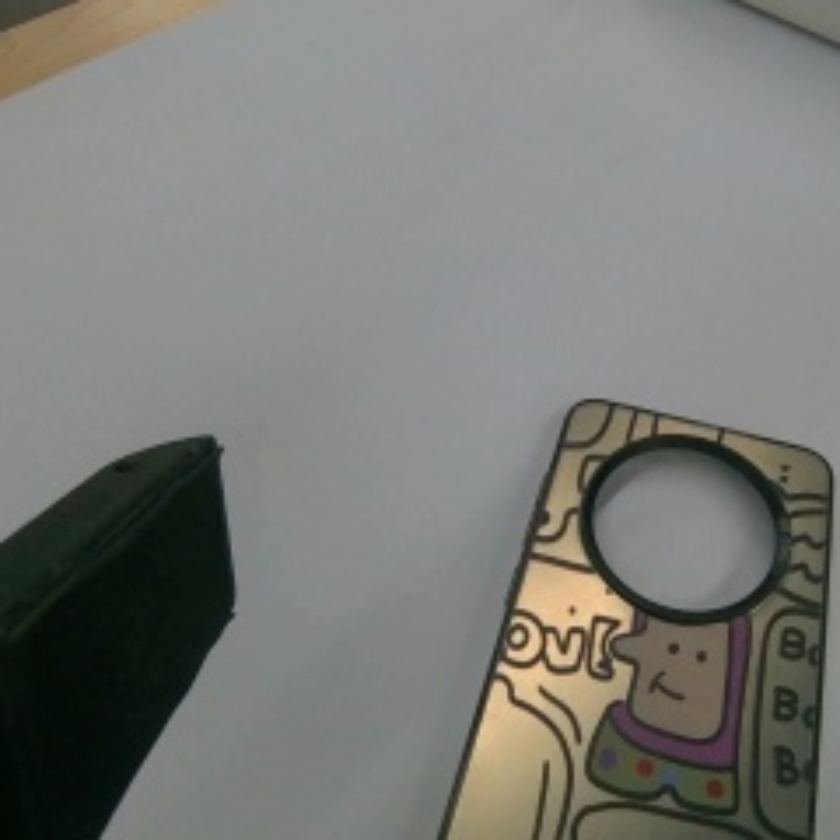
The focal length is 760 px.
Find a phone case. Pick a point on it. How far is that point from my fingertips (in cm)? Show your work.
Where the fingertips would meet: at (572, 470), depth ≈ 11.4 cm
Phone case: at (649, 712), depth ≈ 18.1 cm
Forward = object depth − fingertip depth = 18.1 − 11.4 = 6.7 cm
Right of the fingertips ≈ 2.4 cm
Down from the fingertips ≈ 6.2 cm
Straight-line distance = √(forward² + right² + down²) = √(6.7² + 2.4² + 6.2²) = 9.4 cm
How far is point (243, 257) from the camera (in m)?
0.278
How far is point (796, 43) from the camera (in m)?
0.355
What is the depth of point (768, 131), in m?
0.320
